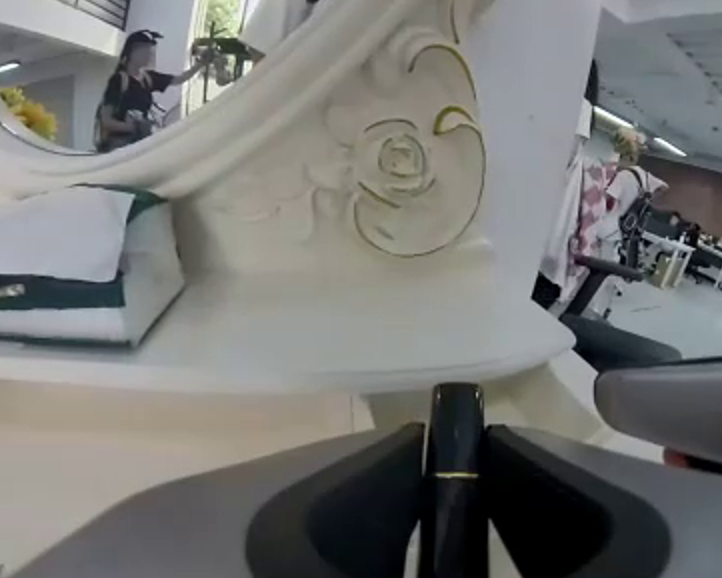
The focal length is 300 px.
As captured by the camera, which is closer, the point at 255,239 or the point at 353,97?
the point at 353,97

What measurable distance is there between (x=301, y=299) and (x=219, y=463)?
5.20 inches

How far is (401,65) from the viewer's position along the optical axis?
0.632ft

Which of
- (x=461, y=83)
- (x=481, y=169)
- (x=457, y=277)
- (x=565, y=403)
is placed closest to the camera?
(x=565, y=403)

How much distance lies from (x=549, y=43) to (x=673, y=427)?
363 millimetres

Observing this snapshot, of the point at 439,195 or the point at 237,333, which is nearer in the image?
the point at 237,333

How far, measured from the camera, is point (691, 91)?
5.639 ft

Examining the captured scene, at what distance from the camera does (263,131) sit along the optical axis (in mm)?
199

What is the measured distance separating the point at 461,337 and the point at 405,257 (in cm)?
10.2

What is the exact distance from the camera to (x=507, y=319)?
0.211 meters

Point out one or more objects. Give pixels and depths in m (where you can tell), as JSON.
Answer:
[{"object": "black lipstick tube", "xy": [453, 503], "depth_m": 0.086}, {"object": "tissue box", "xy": [55, 265]}]

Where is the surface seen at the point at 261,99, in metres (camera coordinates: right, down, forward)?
(-0.073, -0.125, 0.187)

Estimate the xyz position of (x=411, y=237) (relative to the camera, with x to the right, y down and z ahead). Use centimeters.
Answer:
(4.3, -4.6, 26.1)

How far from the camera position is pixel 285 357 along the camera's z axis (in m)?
0.170

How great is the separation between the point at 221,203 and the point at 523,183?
0.299 m

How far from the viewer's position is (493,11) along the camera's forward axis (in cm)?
20.3

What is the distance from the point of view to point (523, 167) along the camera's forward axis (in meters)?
0.285

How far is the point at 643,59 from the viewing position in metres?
1.717
